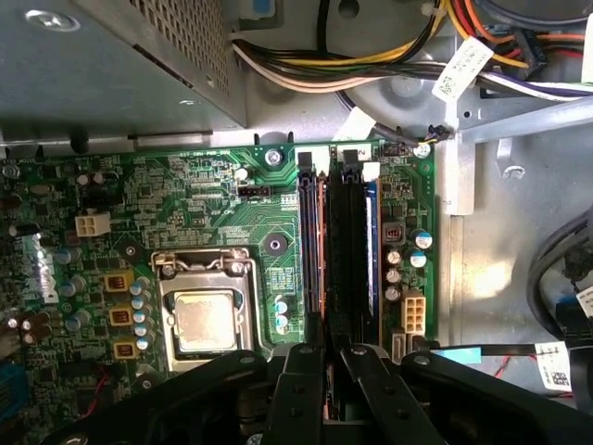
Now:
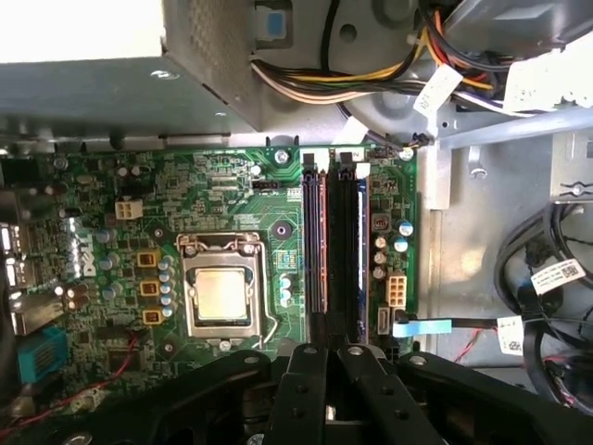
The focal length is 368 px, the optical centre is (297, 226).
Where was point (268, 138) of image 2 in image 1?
[257, 136]
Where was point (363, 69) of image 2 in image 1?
[368, 50]
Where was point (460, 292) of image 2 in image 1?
[486, 312]
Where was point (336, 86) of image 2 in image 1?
[337, 71]
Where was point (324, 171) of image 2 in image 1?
[324, 173]
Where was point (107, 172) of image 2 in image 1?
[68, 181]
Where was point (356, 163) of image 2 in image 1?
[362, 163]
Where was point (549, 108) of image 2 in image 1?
out of view
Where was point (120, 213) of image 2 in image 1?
[82, 229]
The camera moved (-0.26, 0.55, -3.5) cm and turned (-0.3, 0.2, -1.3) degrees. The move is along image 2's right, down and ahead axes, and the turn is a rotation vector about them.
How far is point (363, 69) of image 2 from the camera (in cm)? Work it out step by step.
Match in image 1: (368, 50)
Lens distortion: small
Without the rotation = (368, 50) rotated by (0.3, -0.2, 1.3) degrees = (371, 49)
Shift in y = 49 − 69 = -20 px
Pixels from centre = 49 − 226 = -177 px
Depth = (focal length × move down − pixels from centre × move ahead) / shift = (368 × 0.55 − (-177) × (-3.5)) / (-20) = (202.4 − 619.5) / (-20) = -417.1 / (-20) = 20.9 cm
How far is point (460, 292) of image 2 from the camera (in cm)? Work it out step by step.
Match in image 1: (486, 312)
Lens distortion: small
Without the rotation = (486, 312) rotated by (0.3, -0.2, 1.3) degrees = (482, 314)
Shift in x = 482 − 460 = 22 px
Pixels from centre = 482 − 297 = 185 px
Depth = (focal length × move right − pixels from centre × move ahead) / shift = (368 × (-0.26) − 185 × (-3.5)) / 22 = (-95.68 − (-647.5)) / 22 = 551.82 / 22 = 25.1 cm
